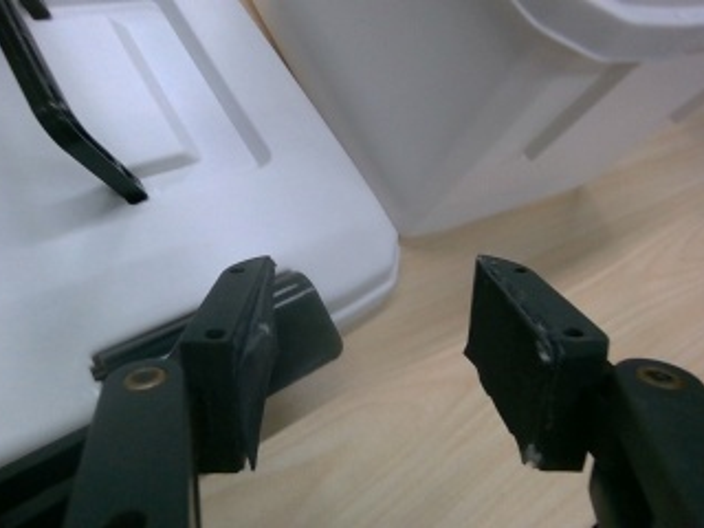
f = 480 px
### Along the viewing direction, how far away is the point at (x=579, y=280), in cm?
26.2 cm.

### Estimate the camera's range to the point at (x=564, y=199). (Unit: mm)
291 mm.

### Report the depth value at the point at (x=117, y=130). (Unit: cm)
17.6 cm.

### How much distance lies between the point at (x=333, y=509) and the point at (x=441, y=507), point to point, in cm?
4.3 cm.

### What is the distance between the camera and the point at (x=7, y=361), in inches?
5.0 in.

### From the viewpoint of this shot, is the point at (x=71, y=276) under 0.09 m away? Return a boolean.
False

